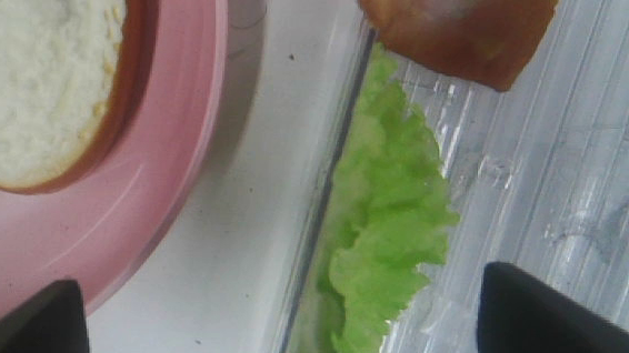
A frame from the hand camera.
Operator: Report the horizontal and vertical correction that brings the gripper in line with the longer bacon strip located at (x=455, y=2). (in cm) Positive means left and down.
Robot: (-5.8, -5.8)
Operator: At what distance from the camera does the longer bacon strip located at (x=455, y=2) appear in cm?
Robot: 17.3
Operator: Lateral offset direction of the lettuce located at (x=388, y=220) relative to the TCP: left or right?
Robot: right
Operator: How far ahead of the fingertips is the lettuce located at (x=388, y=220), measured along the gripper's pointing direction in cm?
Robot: 6.1
